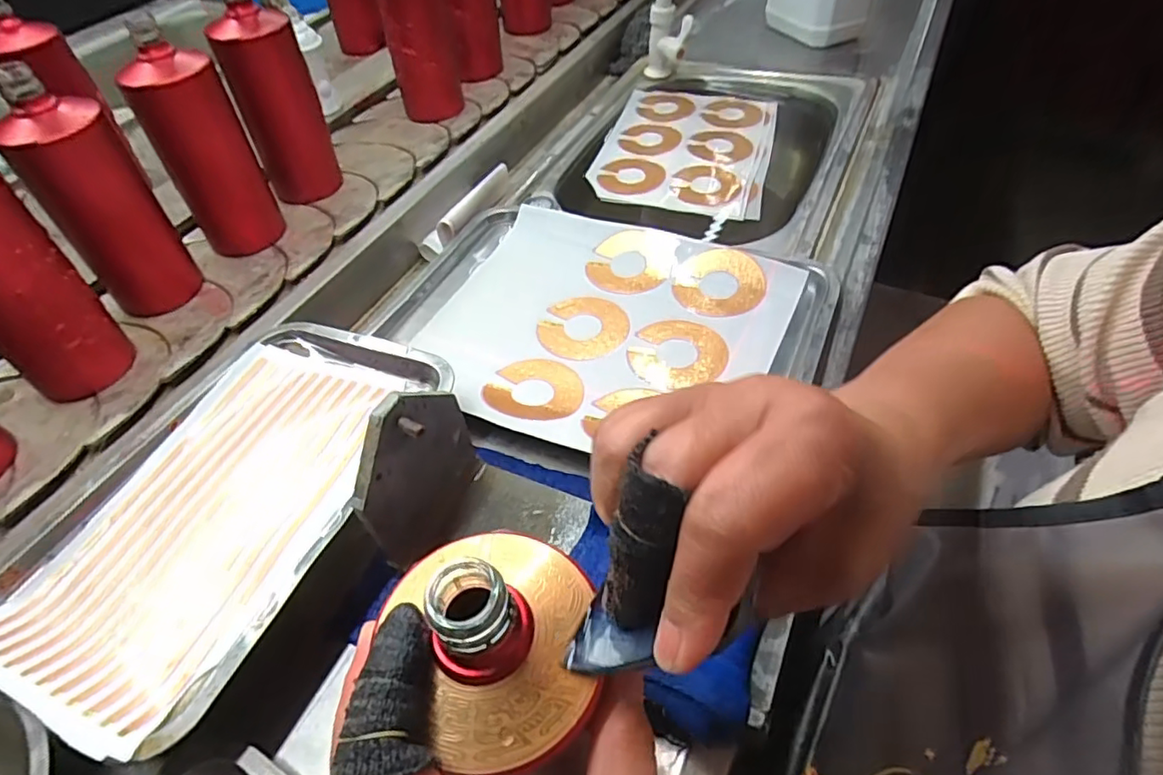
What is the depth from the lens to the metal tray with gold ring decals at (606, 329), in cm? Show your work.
Opposite edges: (419, 285), (812, 379)
Actual size parallel to the image plane ~ 36.4 cm
Size in the image = sqrt((812 - 419)**2 + (379 - 285)**2) = 404 px
Focal length ~ 600 px
Distance = focal length * actual size / size in the image = 600 * 36.4 / 404 = 54.1 cm
